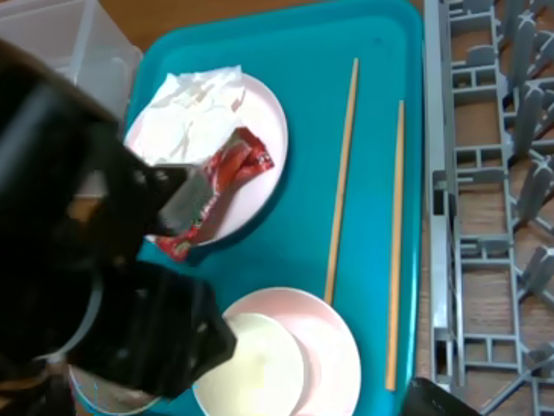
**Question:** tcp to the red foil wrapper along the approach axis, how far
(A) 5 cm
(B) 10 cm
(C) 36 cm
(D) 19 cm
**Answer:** (C) 36 cm

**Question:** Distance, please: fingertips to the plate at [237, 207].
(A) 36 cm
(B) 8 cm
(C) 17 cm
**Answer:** (A) 36 cm

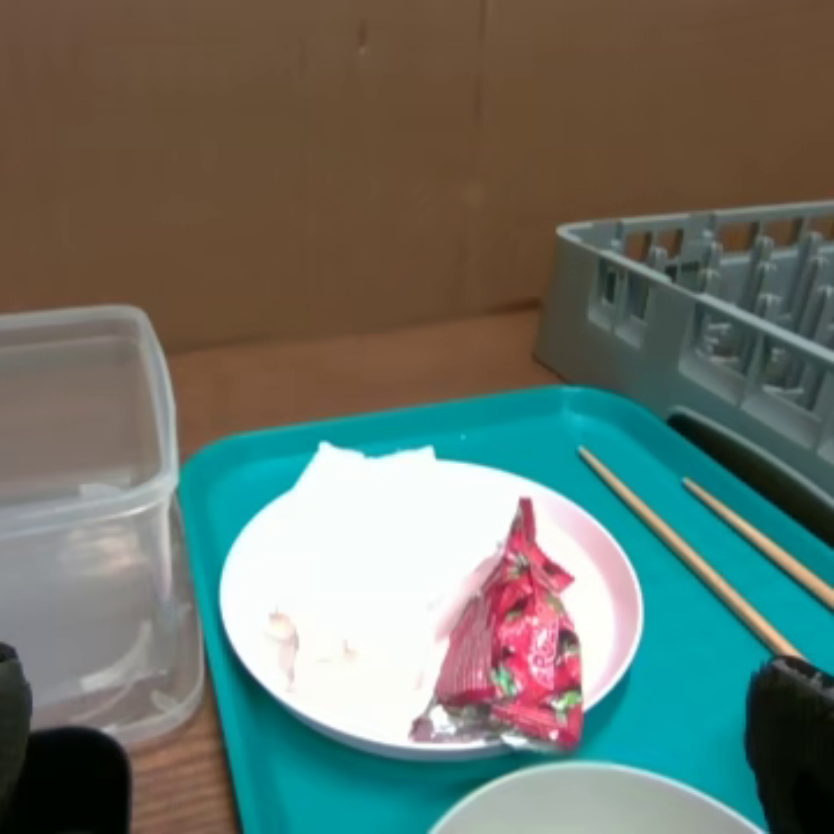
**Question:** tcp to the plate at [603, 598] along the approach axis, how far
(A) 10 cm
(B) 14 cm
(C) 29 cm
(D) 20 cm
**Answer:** (D) 20 cm

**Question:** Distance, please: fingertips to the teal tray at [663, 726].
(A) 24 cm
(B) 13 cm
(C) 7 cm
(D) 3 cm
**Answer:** (A) 24 cm

